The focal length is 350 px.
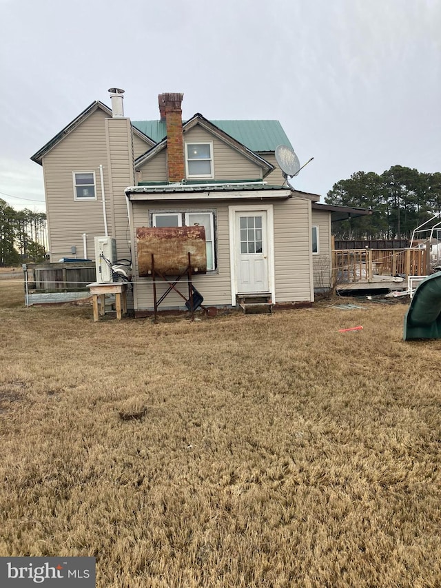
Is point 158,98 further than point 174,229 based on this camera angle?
Yes

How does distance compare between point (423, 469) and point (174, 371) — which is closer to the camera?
point (423, 469)

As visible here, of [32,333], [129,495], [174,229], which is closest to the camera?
[129,495]

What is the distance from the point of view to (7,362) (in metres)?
5.10

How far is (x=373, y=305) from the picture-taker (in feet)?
33.5

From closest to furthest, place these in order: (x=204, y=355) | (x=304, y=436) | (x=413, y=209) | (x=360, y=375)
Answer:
(x=304, y=436)
(x=360, y=375)
(x=204, y=355)
(x=413, y=209)

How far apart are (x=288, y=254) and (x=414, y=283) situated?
503cm

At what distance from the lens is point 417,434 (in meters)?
2.76

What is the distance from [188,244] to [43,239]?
241 feet

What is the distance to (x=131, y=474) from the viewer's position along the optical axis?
2.32 metres

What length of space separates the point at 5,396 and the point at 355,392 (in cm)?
374

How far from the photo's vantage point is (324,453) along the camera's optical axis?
8.35 feet

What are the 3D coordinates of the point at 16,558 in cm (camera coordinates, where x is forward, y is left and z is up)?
(169, 98, -127)

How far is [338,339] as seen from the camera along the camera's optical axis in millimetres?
5898

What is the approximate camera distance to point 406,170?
163 ft

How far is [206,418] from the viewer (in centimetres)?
312

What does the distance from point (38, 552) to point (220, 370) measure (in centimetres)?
295

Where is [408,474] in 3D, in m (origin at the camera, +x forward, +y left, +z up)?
(2.29, -1.23, -1.18)

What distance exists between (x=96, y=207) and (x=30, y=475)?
14.1 metres

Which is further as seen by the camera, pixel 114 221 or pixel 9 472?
pixel 114 221

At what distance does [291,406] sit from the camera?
11.0 ft

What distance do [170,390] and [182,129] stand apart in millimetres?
10977

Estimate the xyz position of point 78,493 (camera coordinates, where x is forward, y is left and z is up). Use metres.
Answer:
(2.14, 0.87, -1.22)
